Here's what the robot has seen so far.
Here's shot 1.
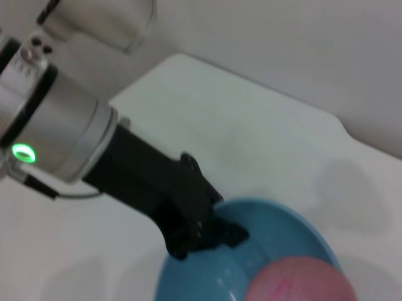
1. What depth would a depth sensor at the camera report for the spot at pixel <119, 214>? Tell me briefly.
It's about 20.5 inches away.
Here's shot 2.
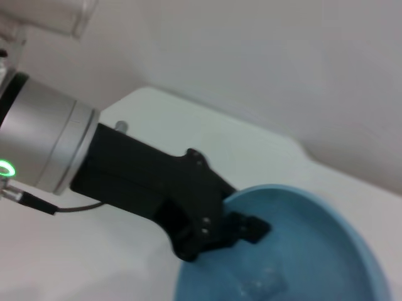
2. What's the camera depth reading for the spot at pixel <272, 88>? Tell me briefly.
Somewhere near 19.1 inches.
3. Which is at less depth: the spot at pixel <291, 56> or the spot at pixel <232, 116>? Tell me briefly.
Looks like the spot at pixel <291, 56>.
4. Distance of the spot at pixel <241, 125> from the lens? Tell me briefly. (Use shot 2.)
Estimated at 23.2 inches.
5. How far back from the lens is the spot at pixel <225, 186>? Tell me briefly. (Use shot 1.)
The spot at pixel <225, 186> sits about 19.4 inches away.
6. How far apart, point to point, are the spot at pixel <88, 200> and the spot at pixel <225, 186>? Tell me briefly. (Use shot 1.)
About 8.3 inches apart.
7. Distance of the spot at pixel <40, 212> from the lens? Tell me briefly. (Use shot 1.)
22.8 inches, roughly.
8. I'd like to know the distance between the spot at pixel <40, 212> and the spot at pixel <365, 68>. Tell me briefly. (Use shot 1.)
Roughly 19.2 inches.
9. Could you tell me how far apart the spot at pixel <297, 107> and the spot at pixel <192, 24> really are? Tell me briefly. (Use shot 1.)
It comes to 9.3 inches.
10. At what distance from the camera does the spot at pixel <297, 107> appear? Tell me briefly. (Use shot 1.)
The depth is 21.6 inches.
